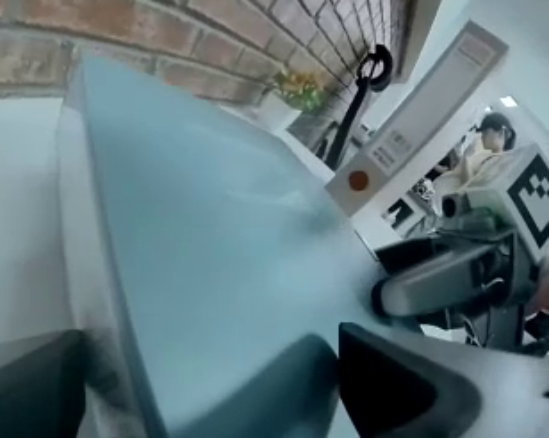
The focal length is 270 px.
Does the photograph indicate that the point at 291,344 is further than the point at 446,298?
No

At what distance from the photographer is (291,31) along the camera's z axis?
0.486 metres

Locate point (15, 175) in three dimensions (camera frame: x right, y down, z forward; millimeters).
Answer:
(-182, -30, 135)

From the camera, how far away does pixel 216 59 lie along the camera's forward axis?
1.247 ft

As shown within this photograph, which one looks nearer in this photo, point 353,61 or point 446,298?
point 446,298

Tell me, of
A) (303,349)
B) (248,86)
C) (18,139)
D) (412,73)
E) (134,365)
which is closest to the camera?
(134,365)

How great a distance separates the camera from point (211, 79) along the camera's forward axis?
1.344 feet

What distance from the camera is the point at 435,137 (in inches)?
11.79

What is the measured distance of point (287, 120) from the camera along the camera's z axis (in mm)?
564

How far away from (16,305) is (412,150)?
0.384 meters

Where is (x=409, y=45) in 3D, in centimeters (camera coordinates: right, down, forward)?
(90.0, -106.9, 149.4)

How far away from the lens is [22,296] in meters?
0.103

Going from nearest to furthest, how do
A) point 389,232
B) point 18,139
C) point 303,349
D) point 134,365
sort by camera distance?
point 134,365, point 303,349, point 18,139, point 389,232

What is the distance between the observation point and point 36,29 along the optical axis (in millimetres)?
140

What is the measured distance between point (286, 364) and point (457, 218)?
0.728 feet

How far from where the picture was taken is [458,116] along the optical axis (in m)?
0.282

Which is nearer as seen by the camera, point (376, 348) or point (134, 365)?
point (134, 365)

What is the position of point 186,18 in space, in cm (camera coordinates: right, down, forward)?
(-10.0, -25.2, 27.1)

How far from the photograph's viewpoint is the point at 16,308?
9.8 centimetres

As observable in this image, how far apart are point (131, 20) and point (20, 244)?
9.91 inches

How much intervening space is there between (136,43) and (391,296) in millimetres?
344

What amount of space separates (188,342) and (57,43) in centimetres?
28.2

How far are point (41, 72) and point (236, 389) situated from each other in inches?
11.79
